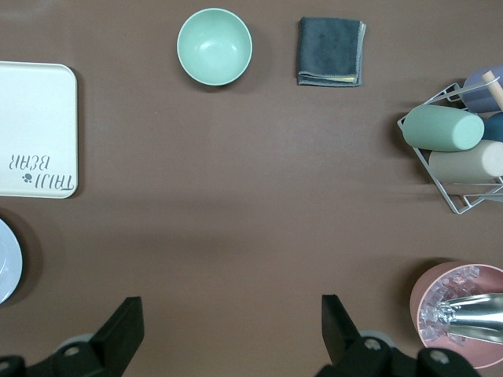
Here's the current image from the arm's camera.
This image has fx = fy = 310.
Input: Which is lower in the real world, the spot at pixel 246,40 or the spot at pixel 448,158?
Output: The spot at pixel 246,40.
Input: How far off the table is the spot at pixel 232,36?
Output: Approximately 1.8 cm.
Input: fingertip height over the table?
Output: Approximately 45.2 cm.
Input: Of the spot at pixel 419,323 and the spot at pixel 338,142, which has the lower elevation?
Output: The spot at pixel 338,142.
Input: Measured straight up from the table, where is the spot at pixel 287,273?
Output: Approximately 0.0 cm.
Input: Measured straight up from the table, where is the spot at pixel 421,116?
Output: Approximately 8.9 cm.
